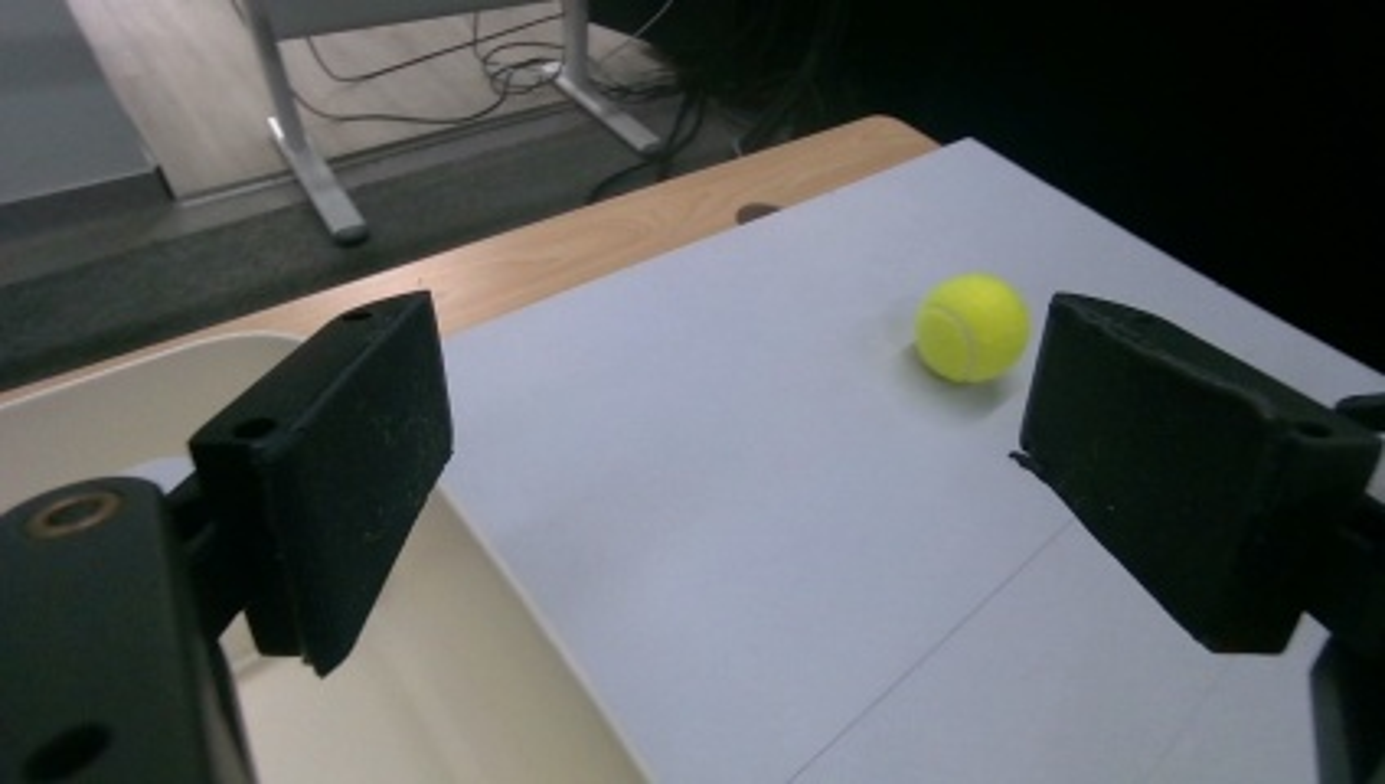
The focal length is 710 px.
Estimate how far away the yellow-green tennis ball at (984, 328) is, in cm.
39.7
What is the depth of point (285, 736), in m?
0.268
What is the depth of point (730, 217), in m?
0.585
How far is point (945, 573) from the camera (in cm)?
35.6
